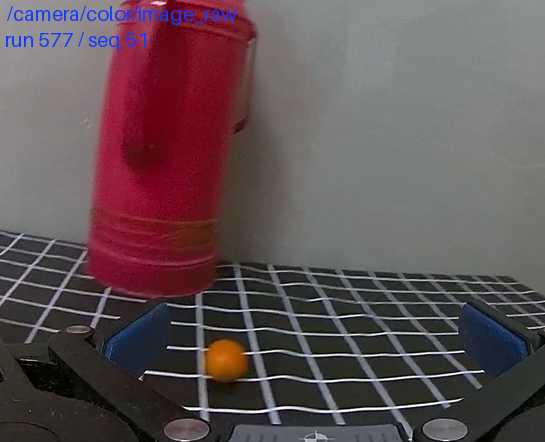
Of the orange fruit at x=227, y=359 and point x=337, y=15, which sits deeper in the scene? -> Point x=337, y=15 is the more distant one.
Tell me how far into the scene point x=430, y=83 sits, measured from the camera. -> About 22.3 inches.
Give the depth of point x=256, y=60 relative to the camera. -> Somewhere near 20.4 inches.
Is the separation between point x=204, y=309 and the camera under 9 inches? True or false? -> False
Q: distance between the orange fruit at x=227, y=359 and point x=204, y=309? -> approx 4.7 inches
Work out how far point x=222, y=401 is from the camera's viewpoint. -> Somewhere near 10.9 inches.
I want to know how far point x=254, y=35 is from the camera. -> Estimated at 16.3 inches.
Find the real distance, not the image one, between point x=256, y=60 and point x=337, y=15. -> Roughly 4.9 inches in a straight line.
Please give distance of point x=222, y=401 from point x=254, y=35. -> That's roughly 13.2 inches.
